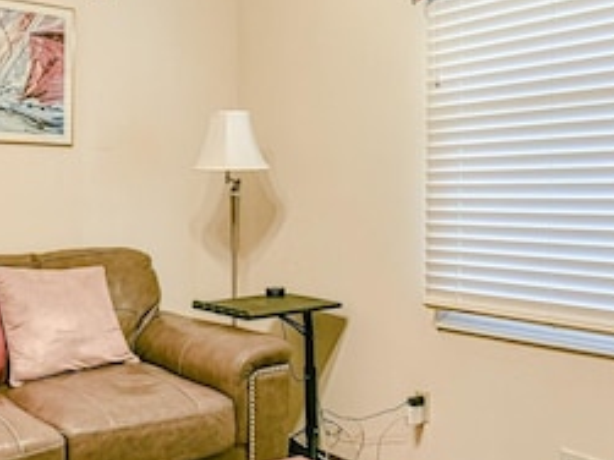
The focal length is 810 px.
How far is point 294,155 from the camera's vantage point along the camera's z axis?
3.75 meters

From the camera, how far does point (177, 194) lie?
393cm

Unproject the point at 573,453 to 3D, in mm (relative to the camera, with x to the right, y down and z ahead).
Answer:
(845, 708, 2538)

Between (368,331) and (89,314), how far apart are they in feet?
3.64

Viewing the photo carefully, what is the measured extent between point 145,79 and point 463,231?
174cm

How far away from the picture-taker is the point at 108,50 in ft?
12.1

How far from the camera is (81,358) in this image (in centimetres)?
302

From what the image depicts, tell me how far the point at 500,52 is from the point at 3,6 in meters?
2.02

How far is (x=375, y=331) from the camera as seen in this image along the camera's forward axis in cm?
333

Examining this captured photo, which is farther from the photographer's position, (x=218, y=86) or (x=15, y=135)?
(x=218, y=86)

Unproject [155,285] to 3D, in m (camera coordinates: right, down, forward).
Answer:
(-0.65, 0.24, 3.54)

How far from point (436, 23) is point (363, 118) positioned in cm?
54

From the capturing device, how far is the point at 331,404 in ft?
11.7

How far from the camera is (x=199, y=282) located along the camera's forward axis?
4012 millimetres

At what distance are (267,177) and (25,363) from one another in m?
1.50

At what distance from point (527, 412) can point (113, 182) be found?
208 centimetres

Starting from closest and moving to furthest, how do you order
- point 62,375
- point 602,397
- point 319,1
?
point 602,397 → point 62,375 → point 319,1

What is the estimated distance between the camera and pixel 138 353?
11.0 feet

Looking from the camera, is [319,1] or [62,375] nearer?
[62,375]

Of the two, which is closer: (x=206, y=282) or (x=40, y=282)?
(x=40, y=282)

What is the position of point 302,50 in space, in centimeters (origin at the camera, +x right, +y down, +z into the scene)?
(-2, -81, 370)

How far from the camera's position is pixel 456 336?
2972 mm

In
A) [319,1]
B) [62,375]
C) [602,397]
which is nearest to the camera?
[602,397]
